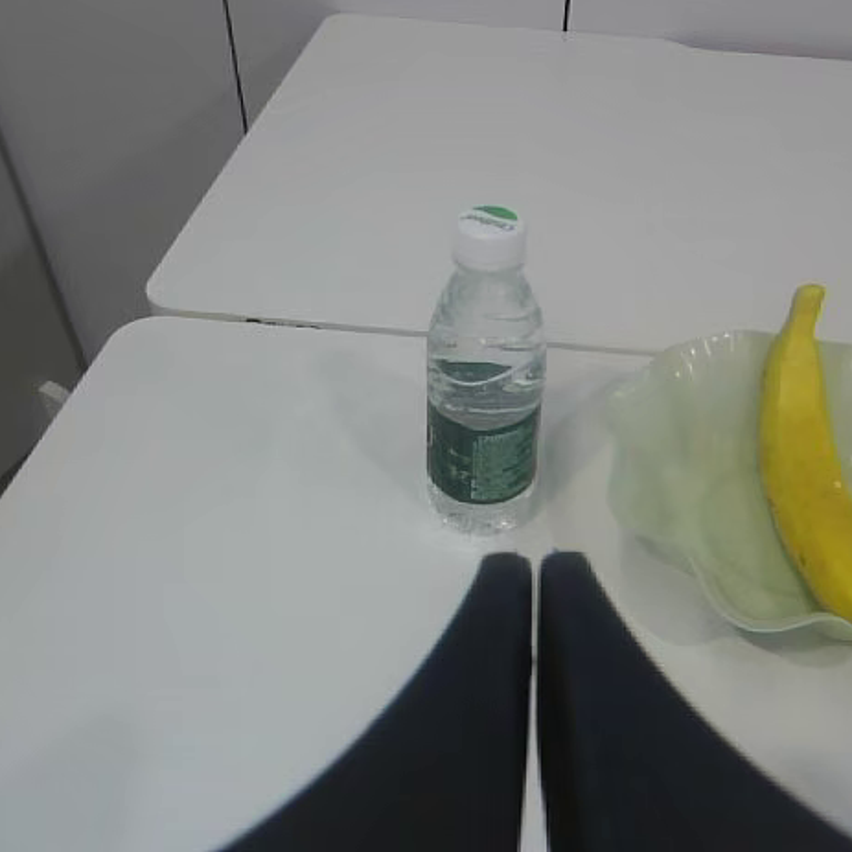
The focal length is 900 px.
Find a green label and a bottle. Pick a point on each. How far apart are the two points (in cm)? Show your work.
Green label: pixel (477, 466), depth ≈ 43.7 cm
Bottle: pixel (486, 345), depth ≈ 40.4 cm
Difference in the image plane ≈ 5.8 cm
Depth difference = 43.7 - 40.4 = 3.3 cm
Straight-line distance = √(difference in the image plane² + depth difference²) = √(5.8² + 3.3²) = 6.7 cm
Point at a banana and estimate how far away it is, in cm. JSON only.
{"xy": [821, 525], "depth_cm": 44.7}
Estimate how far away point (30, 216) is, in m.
1.287
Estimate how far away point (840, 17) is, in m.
1.031
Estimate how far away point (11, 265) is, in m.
1.273
